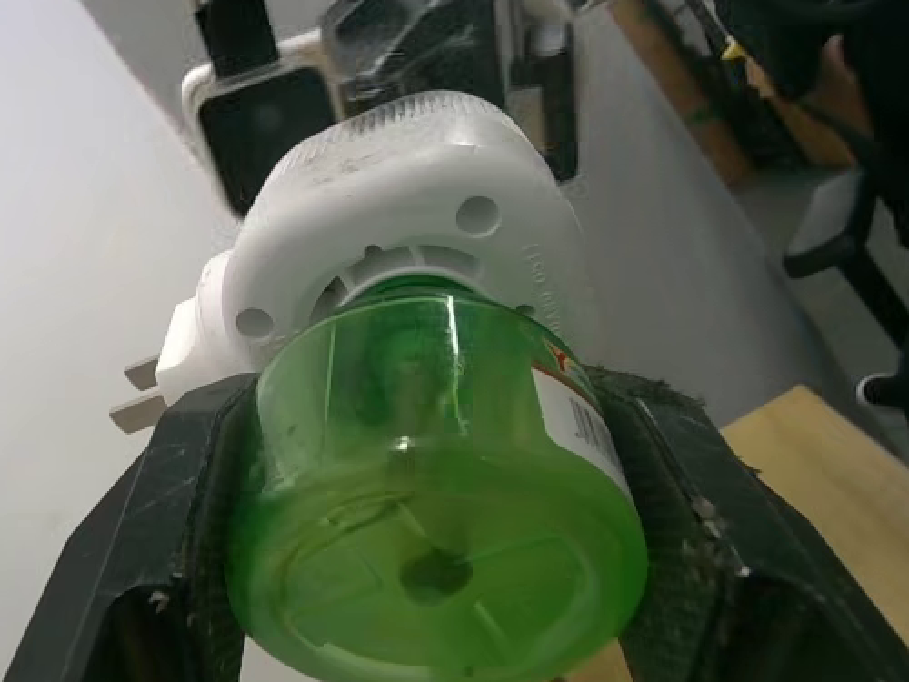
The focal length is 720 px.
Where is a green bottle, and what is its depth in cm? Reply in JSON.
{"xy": [439, 537], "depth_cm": 7.2}
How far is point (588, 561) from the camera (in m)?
0.072
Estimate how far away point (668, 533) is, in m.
0.071
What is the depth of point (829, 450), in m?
0.561
